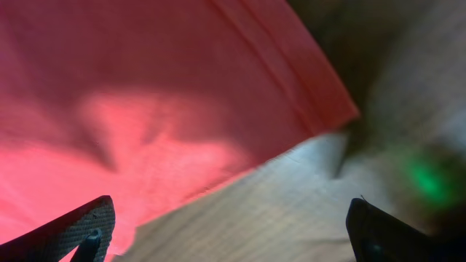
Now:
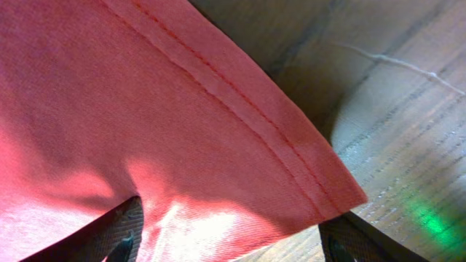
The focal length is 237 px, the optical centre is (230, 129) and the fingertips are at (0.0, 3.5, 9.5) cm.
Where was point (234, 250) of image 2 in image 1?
[223, 175]
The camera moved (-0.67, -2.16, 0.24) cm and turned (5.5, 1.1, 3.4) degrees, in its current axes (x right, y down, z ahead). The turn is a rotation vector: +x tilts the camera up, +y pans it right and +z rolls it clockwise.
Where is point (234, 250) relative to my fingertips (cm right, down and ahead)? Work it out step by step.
Match in image 1: (223, 175)
Lens distortion: small
Without the rotation = (223, 175) rotated by (-5.5, -1.1, -3.4) degrees = (222, 200)
Parallax in y = 200 − 250 = -50 px
Pixels from centre = 200 − 129 = 71 px
Depth = (focal length × move down − pixels from centre × move ahead) / parallax = (237 × (-2.16) − 71 × 0.24) / (-50) = (-511.92 − 17.04) / (-50) = -528.96 / (-50) = 10.6 cm
Right of the camera = (x − centre x) × depth / focal length = (234 − 230) × 10.6 / 237 = 0.2 cm
Down from the camera = (y − centre y) × depth / focal length = (250 − 129) × 10.6 / 237 = 5.4 cm
From the fingertips = (right, down, depth) − fingertips = (0.2, 5.4, 10.6) − (0.0, 3.5, 9.5) = (0.2, 1.9, 1.1) cm
Between the fingers? no
